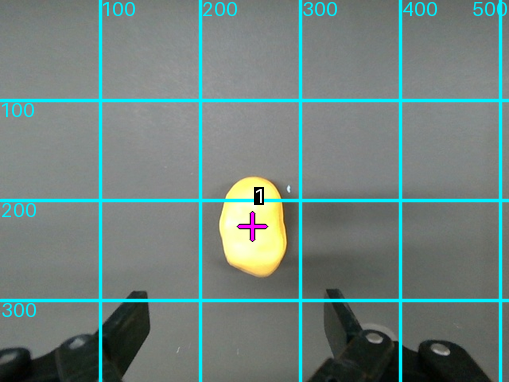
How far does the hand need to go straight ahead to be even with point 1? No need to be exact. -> 11 centimetres
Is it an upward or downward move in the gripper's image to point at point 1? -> Up
